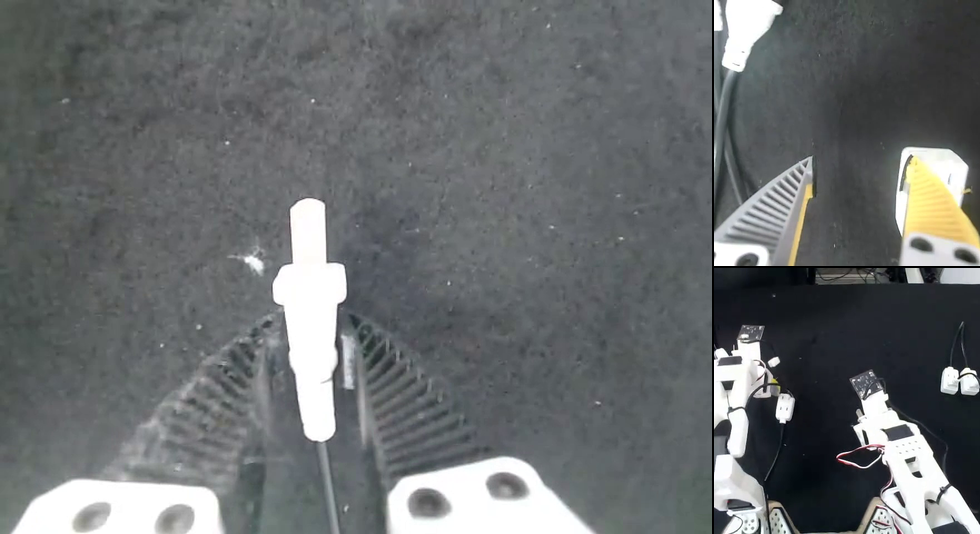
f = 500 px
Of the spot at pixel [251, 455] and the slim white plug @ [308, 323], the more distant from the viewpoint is the slim white plug @ [308, 323].
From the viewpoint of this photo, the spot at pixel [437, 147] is 138 mm away.
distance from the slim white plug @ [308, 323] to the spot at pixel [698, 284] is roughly 113 mm
